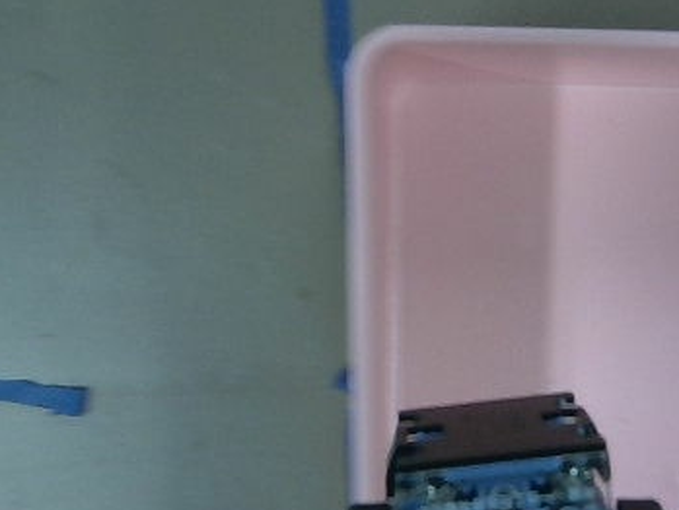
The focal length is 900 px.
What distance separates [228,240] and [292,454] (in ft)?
0.284

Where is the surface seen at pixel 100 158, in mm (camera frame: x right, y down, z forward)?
(-87, -35, 340)

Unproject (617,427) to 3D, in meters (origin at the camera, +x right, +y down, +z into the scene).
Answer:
(0.106, 0.066, 0.340)

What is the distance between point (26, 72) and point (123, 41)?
0.121 feet

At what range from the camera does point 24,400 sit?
0.359 meters

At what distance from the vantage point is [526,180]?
32.8 cm

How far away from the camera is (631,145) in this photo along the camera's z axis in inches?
12.71

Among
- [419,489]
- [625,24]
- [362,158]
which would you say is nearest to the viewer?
[419,489]

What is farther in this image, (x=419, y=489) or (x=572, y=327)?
(x=572, y=327)

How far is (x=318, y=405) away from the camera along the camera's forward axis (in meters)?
0.350

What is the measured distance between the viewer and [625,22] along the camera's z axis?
1.039 ft

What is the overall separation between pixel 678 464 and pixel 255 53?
0.223 metres

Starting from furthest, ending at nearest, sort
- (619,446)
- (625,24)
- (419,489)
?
(619,446) → (625,24) → (419,489)

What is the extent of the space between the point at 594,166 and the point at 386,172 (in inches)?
3.02

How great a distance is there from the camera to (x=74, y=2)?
1.086ft

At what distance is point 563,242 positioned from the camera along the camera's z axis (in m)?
0.330

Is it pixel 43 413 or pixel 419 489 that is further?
pixel 43 413

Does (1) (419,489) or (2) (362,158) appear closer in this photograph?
(1) (419,489)

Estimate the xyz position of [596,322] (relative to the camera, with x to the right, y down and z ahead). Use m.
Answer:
(0.097, 0.025, 0.334)

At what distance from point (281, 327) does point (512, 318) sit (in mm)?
87

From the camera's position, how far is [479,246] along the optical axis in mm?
333

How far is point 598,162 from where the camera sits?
32.5 centimetres

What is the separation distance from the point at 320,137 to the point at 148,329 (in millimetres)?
97
